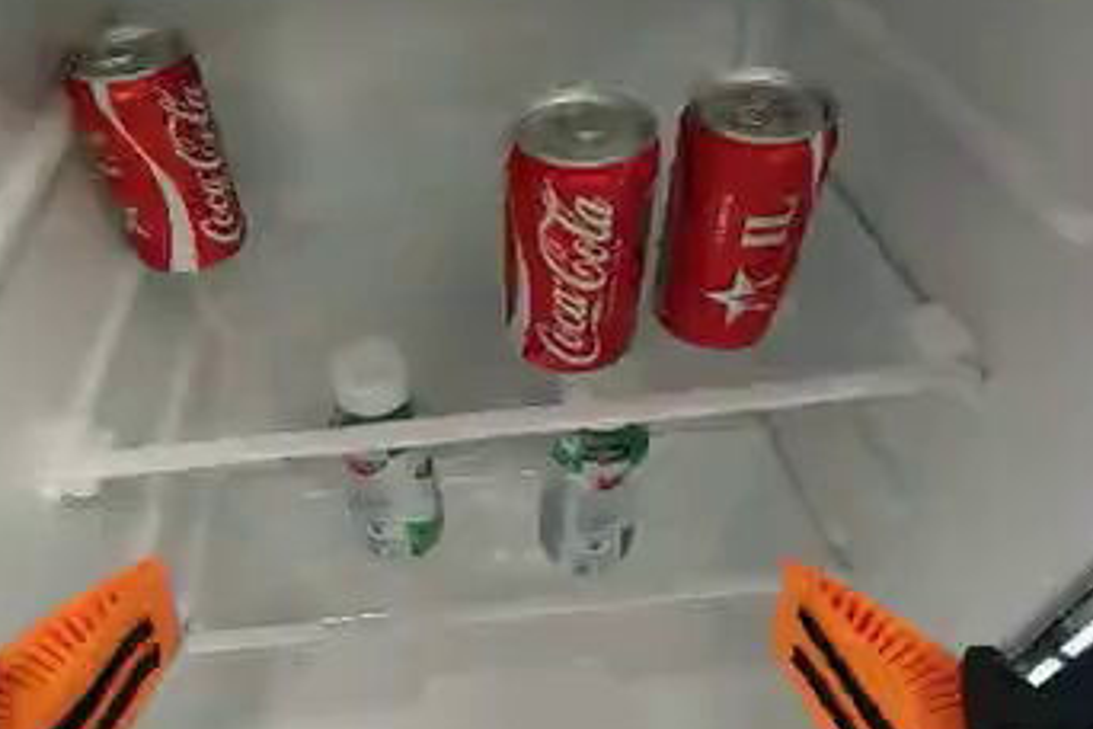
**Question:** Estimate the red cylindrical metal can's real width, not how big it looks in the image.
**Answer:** 5.8 centimetres

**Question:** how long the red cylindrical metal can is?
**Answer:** 11.1 centimetres

